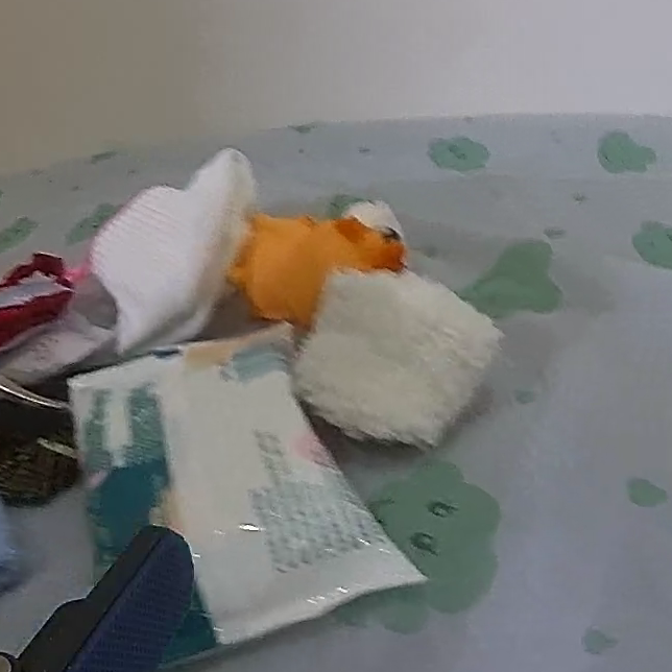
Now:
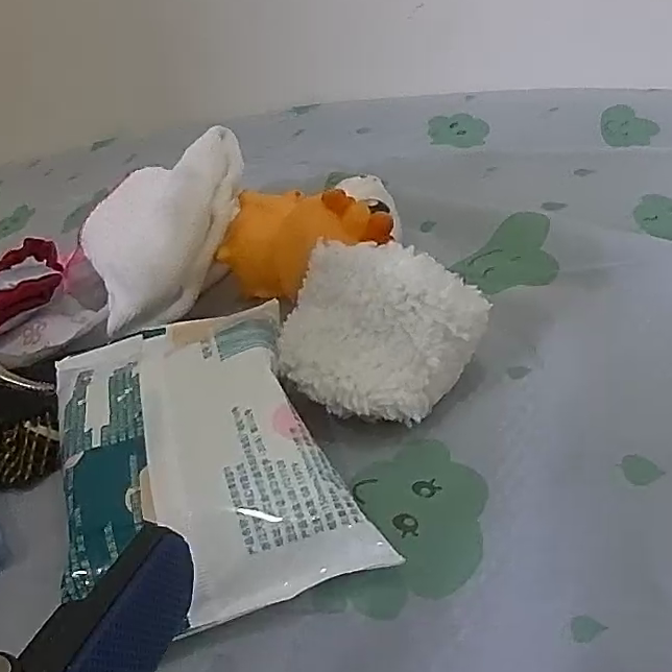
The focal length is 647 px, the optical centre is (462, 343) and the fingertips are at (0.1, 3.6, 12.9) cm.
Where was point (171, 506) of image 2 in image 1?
[197, 525]
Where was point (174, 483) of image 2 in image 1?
[199, 503]
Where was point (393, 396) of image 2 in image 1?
[410, 420]
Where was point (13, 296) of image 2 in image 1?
[23, 312]
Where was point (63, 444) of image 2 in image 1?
[82, 462]
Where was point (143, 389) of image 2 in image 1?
[163, 410]
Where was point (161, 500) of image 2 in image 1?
[186, 519]
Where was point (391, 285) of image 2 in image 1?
[407, 313]
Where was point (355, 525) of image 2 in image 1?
[378, 545]
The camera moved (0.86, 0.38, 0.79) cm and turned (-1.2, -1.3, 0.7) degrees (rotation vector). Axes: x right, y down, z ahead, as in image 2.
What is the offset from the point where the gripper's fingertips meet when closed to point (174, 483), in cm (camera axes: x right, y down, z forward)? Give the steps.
Same point in image 1: (199, 503)
Lens distortion: too large to triangulate
Depth by eye ≈ 14.8 cm
Right of the camera ≈ -7.2 cm
Down from the camera ≈ 3.5 cm
From the fingertips = (right, down, depth) - fingertips = (-7.2, 3.5, 14.8) - (0.1, 3.6, 12.9) = (-7.3, -0.1, 1.9) cm
Between the fingers? no
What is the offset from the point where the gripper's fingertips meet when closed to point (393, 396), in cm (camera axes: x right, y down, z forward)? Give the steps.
Same point in image 1: (410, 420)
Lens distortion: small
With the camera's turn undone = (410, 420) rotated by (1.2, 1.3, -0.7) degrees = (426, 407)
Parallax in x = 426 - 393 = 33 px
Pixels from centre = 426 - 462 = -36 px
Depth = (focal length × move right - pixels from centre × move ahead) / parallax = (647 × 0.86 - (-36) × 0.79) / 33 = (556.42 - (-28.44)) / 33 = 584.86 / 33 = 17.7 cm
Right of the camera = (x - centre x) × depth / focal length = (393 - 462) × 17.7 / 647 = -1.9 cm
Down from the camera = (y - centre y) × depth / focal length = (396 - 343) × 17.7 / 647 = 1.4 cm
From the fingertips = (right, down, depth) - fingertips = (-1.9, 1.4, 17.7) - (0.1, 3.6, 12.9) = (-2.0, -2.2, 4.8) cm
Between the fingers? no
